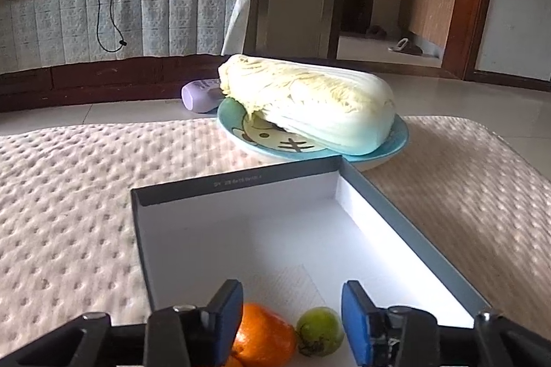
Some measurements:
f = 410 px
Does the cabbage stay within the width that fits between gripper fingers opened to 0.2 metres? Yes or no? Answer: yes
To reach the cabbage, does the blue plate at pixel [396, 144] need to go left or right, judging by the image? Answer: left
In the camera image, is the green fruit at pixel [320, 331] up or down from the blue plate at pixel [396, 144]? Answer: down
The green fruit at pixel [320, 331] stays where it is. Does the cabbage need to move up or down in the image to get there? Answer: down
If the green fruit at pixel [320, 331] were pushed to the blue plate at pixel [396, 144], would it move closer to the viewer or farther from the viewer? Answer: farther
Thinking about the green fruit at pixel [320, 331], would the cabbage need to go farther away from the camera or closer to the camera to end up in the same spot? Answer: closer
